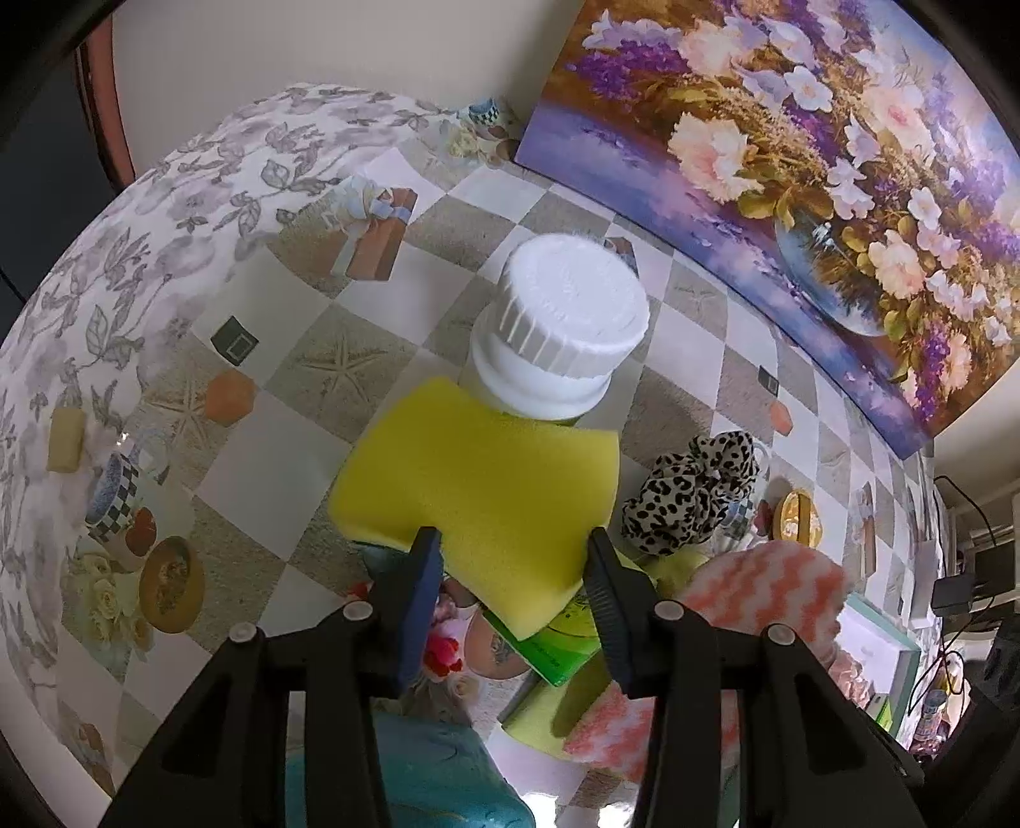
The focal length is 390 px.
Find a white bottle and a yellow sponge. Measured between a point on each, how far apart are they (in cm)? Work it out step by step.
White bottle: pixel (568, 314), depth ≈ 11.2 cm
Yellow sponge: pixel (515, 493), depth ≈ 12.6 cm
Difference in the image plane ≈ 5.7 cm
Depth difference = 12.6 − 11.2 = 1.4 cm
Straight-line distance = √(difference in the image plane² + depth difference²) = √(5.7² + 1.4²) = 5.9 cm
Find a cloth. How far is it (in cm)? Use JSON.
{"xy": [688, 493], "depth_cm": 16.7}
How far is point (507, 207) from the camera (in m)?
0.271
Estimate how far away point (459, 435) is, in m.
0.143
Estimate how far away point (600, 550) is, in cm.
10.6
